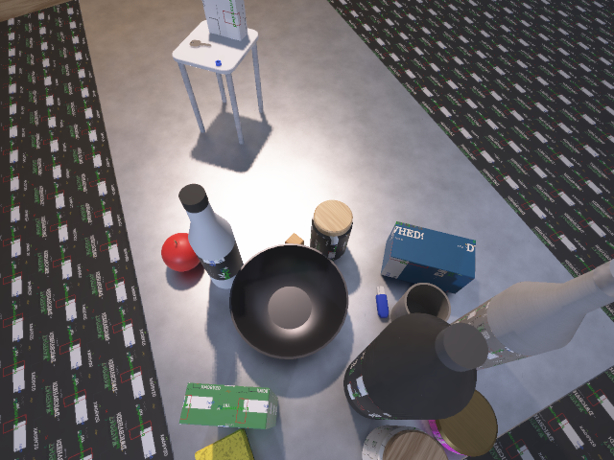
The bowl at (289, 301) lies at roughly 21.7 inches from the camera.
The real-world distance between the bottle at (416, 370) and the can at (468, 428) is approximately 10.8 inches.
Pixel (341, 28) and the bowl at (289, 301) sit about 32.7 inches from each other.
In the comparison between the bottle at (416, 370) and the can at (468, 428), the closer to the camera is the bottle.
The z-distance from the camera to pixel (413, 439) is 14.0 inches.
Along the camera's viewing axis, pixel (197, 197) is 14.7 inches out.
